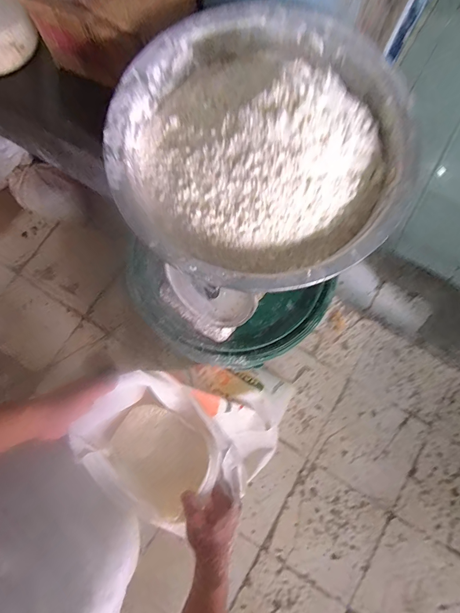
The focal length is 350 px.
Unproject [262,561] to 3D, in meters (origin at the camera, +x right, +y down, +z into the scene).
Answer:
(0.100, 0.784, 1.092)

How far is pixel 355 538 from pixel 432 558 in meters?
0.240

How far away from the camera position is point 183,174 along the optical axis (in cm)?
40.0

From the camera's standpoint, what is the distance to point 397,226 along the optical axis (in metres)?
1.753

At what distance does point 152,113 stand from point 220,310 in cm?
33.2

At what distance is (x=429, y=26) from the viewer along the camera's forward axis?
212.6 cm

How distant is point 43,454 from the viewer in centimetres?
61.0

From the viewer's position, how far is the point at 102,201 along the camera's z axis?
1.260 metres

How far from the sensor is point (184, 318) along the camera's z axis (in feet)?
2.315

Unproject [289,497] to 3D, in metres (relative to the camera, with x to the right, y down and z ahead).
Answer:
(0.189, 0.607, 1.129)

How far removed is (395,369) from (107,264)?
107.5 cm

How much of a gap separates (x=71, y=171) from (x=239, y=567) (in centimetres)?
119.5

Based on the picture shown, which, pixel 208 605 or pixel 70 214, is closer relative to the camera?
pixel 208 605

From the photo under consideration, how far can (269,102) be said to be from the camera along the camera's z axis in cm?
33.6

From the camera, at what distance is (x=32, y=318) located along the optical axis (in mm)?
1244

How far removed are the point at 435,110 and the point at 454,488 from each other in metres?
1.945

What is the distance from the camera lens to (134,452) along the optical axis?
2.042ft

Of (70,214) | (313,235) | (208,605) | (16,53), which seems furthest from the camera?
(70,214)

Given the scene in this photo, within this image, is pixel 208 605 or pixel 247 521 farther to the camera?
pixel 247 521

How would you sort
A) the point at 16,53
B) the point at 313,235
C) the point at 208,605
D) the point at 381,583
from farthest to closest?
1. the point at 381,583
2. the point at 16,53
3. the point at 208,605
4. the point at 313,235

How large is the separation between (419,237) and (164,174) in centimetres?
170.8

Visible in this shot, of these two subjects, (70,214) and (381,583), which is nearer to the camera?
(381,583)

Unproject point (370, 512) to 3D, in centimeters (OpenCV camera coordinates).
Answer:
(44.4, 65.5, 113.4)
